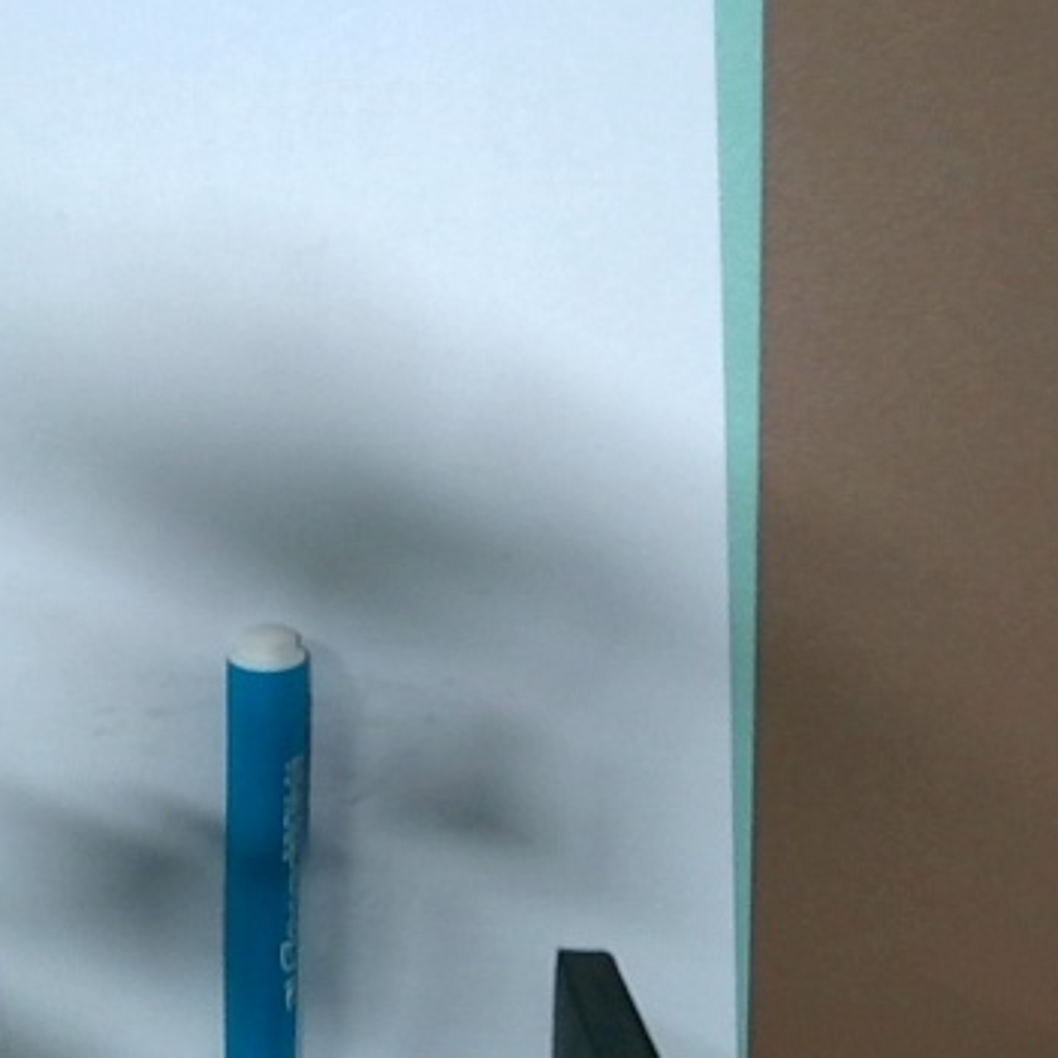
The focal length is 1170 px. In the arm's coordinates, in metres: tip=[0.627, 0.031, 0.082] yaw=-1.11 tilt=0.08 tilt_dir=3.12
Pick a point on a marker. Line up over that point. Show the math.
Marker: at (263, 869)
Going straight down, the gripper lands at: (315, 799)
Error right in the picture ≈ -0.011 m
Error up in the picture ≈ -0.013 m
Picture right, in the arm's axes = (cos(yaw), sin(yaw)) = (cos(-1.11), sin(-1.11)) = (0.445, -0.896)
Picture up, in the arm's axes = (-sin(yaw), cos(yaw)) = (0.896, 0.445)
Move = error right · picture right + error up · picture up = -0.011 · (0.445, -0.896) + (-0.013) · (0.896, 0.445) = (-0.017, 0.004) m
Target = tip + move = (0.627, 0.031) + (-0.017, 0.004) = (0.610, 0.035) m
Distance to move = √((-0.017)² + 0.004²) = 0.017 m
Lined up before the move (within 0.02 m)? 0.017 < 0.02, so yes
